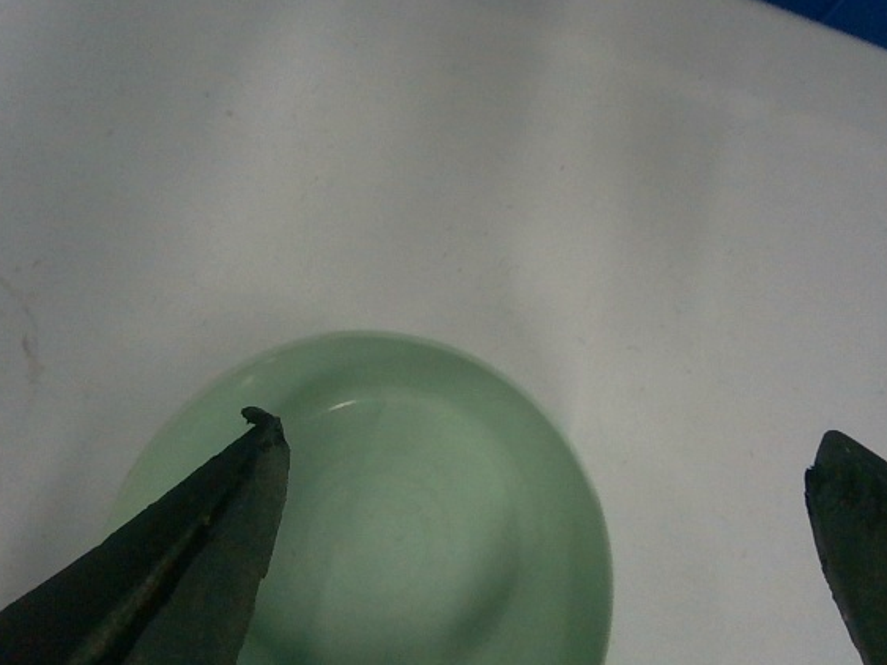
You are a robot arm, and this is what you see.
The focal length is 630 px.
Is the fingertip distance to the bowl at (435, 523) shorter than 200 mm?
Yes.
